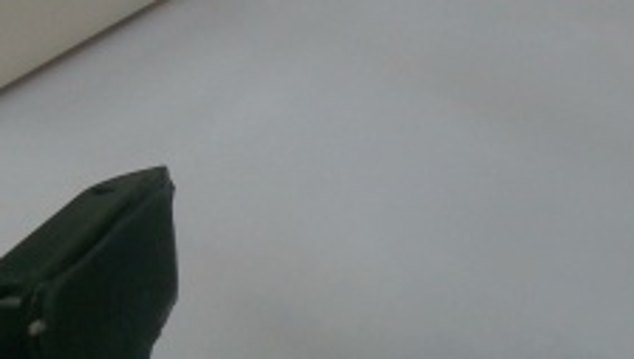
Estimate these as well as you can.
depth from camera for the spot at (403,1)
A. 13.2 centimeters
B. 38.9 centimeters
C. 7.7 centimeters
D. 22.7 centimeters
B. 38.9 centimeters
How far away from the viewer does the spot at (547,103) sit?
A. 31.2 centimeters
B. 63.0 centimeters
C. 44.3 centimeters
A. 31.2 centimeters
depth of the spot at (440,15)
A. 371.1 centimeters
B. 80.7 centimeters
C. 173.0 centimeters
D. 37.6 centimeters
D. 37.6 centimeters
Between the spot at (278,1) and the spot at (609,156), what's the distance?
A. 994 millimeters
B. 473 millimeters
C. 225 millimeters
C. 225 millimeters
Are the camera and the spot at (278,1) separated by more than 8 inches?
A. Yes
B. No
A. Yes
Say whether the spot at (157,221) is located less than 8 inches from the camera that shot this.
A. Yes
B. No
A. Yes
